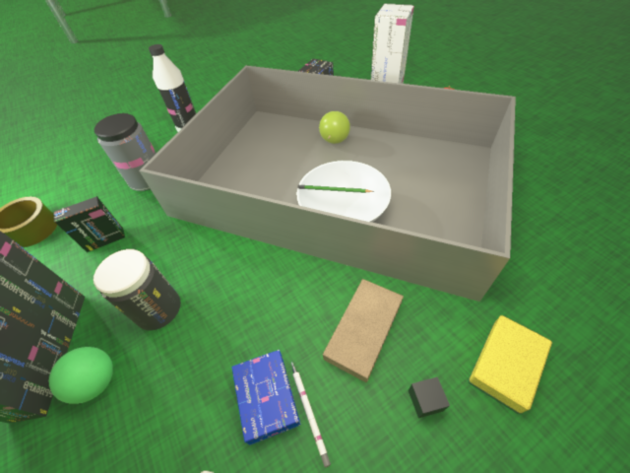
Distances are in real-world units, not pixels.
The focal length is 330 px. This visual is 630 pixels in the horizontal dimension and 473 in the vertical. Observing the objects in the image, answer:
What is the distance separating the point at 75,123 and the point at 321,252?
83.8 cm

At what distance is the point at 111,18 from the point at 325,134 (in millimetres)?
1346

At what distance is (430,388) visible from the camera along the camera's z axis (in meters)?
0.41

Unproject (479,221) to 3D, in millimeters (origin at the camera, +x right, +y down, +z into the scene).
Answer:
(304, -28, 613)

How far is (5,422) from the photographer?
451 mm

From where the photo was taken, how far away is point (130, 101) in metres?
0.98

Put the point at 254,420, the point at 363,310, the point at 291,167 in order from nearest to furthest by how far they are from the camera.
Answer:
1. the point at 254,420
2. the point at 363,310
3. the point at 291,167

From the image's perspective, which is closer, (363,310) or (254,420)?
(254,420)

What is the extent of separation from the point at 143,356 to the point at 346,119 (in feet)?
1.97

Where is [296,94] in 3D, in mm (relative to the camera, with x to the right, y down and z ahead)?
(-45, -348, 812)

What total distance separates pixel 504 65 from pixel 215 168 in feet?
2.86

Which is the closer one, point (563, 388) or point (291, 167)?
point (563, 388)

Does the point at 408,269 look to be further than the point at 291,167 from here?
No

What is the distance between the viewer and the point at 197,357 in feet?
1.62

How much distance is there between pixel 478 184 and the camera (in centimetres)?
67.0

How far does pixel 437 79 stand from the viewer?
940 mm

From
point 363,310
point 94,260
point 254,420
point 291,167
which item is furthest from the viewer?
point 291,167

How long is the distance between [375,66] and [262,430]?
75.0 centimetres

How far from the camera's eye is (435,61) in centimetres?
100.4

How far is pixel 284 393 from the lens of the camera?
1.404 ft

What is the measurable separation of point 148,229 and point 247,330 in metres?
0.32

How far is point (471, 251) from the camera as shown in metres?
0.44

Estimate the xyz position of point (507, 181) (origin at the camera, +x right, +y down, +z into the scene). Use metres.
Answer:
(0.297, -0.084, 0.512)
